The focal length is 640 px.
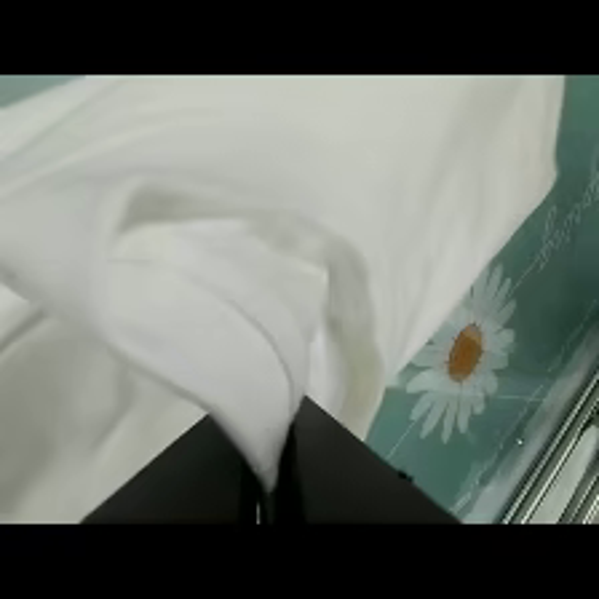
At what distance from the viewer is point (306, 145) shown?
28.1 centimetres

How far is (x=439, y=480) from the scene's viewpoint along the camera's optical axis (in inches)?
17.29

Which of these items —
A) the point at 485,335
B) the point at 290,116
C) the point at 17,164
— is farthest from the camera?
the point at 485,335

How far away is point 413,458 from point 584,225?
0.227 m

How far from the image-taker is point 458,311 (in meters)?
0.396

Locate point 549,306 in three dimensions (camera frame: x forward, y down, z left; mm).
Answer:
(481, -3, -202)

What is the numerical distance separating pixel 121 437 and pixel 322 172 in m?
0.144

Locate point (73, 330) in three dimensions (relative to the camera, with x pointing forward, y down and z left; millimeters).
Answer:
(226, 7, 72)

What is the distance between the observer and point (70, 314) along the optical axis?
22.3 cm

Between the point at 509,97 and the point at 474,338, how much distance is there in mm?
149

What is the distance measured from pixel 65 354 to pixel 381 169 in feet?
0.577

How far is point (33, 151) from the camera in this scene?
7.97 inches

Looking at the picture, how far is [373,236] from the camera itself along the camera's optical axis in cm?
32.3

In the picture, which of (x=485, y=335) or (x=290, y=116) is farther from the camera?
(x=485, y=335)

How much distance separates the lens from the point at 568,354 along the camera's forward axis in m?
0.530

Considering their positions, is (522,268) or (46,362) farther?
(522,268)

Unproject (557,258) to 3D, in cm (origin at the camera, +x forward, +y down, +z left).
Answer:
(46.8, -3.8, -20.3)

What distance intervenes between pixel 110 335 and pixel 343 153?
0.138 meters

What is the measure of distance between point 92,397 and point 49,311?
0.129 ft

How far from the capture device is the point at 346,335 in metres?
0.329

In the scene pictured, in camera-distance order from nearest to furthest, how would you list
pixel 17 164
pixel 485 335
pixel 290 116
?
pixel 17 164, pixel 290 116, pixel 485 335

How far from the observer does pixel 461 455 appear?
45.0 cm

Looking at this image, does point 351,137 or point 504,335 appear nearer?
point 351,137
